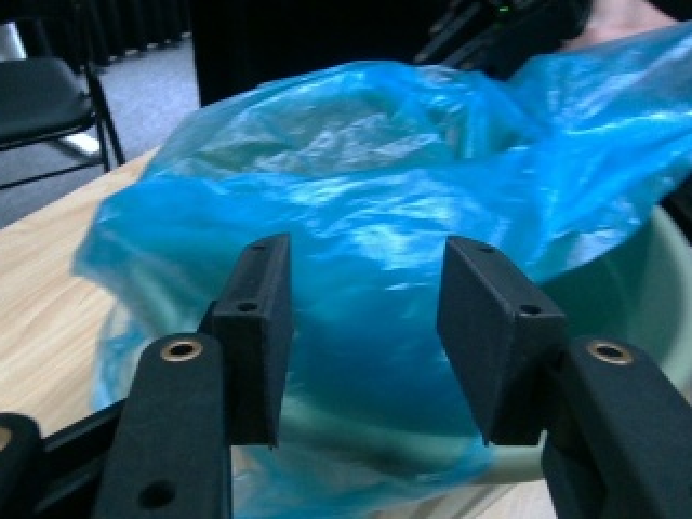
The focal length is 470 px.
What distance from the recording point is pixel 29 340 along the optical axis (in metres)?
0.356

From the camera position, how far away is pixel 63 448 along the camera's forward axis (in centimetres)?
6.0

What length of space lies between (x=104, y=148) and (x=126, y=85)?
95.6 centimetres

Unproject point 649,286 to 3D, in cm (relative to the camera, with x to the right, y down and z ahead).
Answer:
(12.0, 1.1, 19.0)

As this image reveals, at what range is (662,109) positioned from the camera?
19.5 centimetres

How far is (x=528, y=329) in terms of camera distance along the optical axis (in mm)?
74

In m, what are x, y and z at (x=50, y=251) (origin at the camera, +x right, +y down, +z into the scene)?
(-0.280, -0.007, 0.431)

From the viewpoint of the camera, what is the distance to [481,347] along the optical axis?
85 mm

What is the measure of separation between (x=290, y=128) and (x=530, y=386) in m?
0.151

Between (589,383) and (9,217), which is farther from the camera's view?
(9,217)

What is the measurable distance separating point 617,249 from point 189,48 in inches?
104.90

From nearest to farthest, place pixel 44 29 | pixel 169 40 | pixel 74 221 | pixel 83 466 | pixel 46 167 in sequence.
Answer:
pixel 83 466, pixel 74 221, pixel 46 167, pixel 44 29, pixel 169 40

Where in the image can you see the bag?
[386,182]

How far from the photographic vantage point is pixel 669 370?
0.466 ft

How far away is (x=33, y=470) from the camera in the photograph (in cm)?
5.3

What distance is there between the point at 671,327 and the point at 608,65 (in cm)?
11.3

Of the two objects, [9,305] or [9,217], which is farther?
[9,217]

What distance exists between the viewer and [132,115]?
1.872 m
